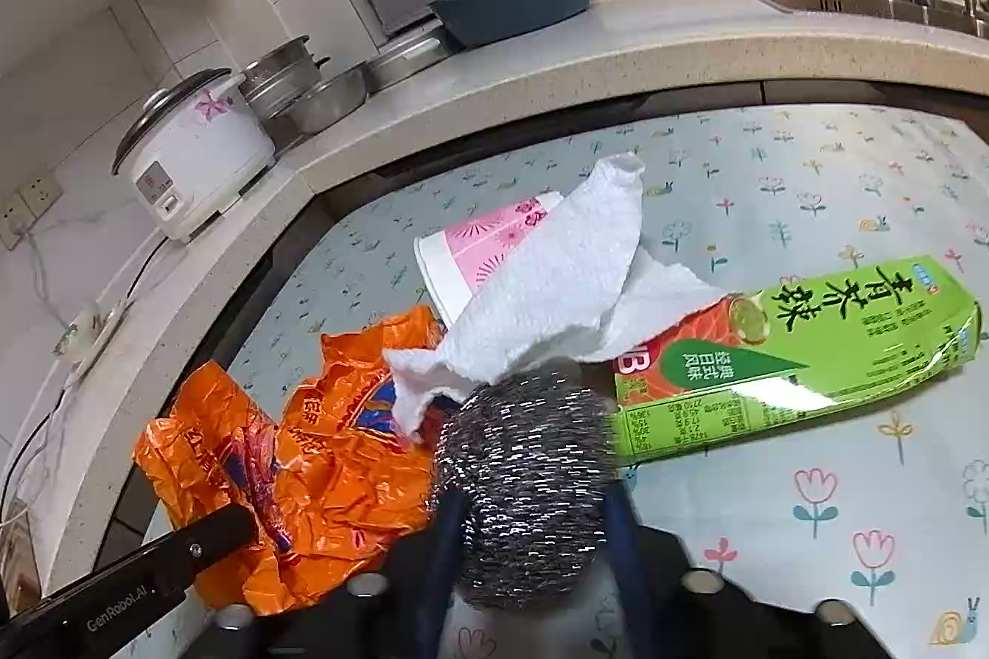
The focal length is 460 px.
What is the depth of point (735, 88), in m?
0.306
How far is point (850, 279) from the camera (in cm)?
14.5
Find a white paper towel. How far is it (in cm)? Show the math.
Location: (578, 293)
Opposite edges: (396, 396), (638, 243)
Apparent size = √((638 - 396)² + (396 - 243)²) = 286 px
True size ≈ 12.8 cm
Depth = focal length × true size / apparent size = 460 × 12.8 / 286 = 20.6 cm
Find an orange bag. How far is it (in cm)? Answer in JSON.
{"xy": [329, 483], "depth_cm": 17.7}
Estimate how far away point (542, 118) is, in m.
0.374
